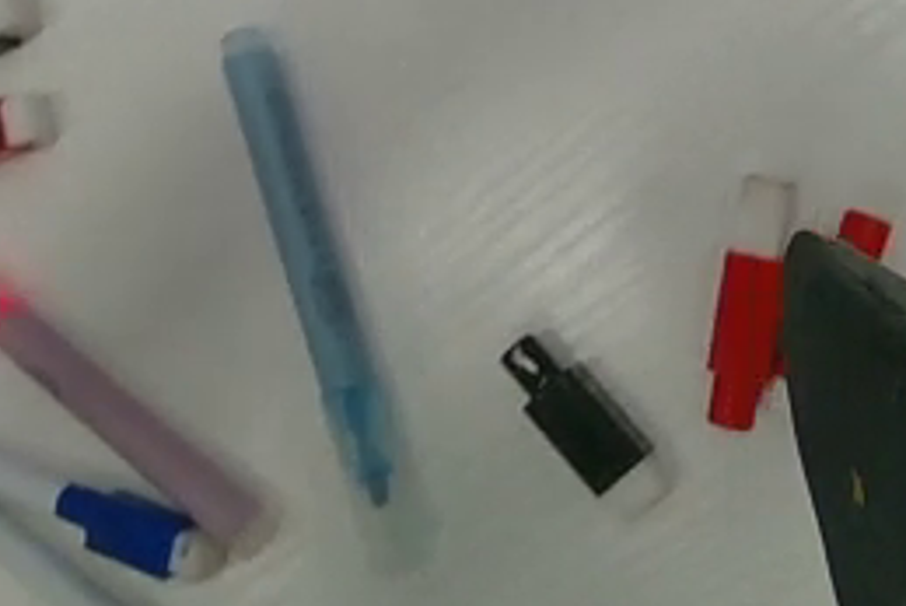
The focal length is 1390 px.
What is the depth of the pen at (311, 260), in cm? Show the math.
Real size ≈ 10.7 cm
Endpoints: (239, 29), (388, 504)
Size in pixels = √((388 - 239)² + (504 - 29)²) = 498 px
Distance = focal length × real size / size in pixels = 1390 × 10.7 / 498 = 29.9 cm
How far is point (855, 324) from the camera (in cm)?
12.4
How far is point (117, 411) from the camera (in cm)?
31.7
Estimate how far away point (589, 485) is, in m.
0.27
